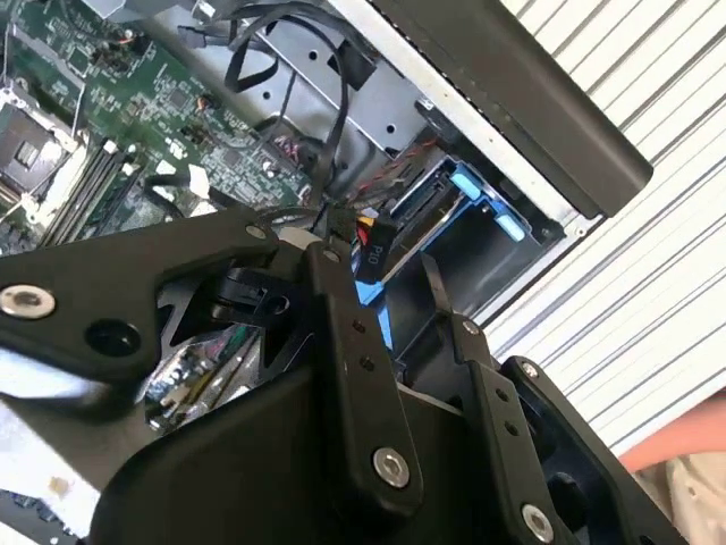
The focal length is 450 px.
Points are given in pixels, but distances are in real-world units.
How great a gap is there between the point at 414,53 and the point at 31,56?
0.327 m

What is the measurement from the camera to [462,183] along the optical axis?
0.712 ft

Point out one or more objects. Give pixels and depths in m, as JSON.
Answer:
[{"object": "disk", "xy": [425, 207], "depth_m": 0.231}]

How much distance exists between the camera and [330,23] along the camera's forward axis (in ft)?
0.789

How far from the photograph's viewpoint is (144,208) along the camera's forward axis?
379 millimetres

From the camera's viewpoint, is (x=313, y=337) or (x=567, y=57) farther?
(x=567, y=57)

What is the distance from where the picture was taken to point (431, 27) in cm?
18.5

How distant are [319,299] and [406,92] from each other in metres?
0.200

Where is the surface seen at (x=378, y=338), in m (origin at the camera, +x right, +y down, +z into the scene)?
(0.003, 0.014, 0.091)

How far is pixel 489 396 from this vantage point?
9.0 centimetres

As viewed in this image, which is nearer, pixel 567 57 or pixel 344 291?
pixel 344 291

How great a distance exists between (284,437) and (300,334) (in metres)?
0.034

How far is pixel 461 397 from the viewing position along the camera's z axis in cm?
9.7

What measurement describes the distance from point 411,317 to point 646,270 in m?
0.350

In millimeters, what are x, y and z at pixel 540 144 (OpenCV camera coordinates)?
(79, -56, 198)

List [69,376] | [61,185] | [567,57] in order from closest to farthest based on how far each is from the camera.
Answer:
[69,376] < [567,57] < [61,185]

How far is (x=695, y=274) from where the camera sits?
38.8 centimetres

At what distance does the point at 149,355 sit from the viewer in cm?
6.6
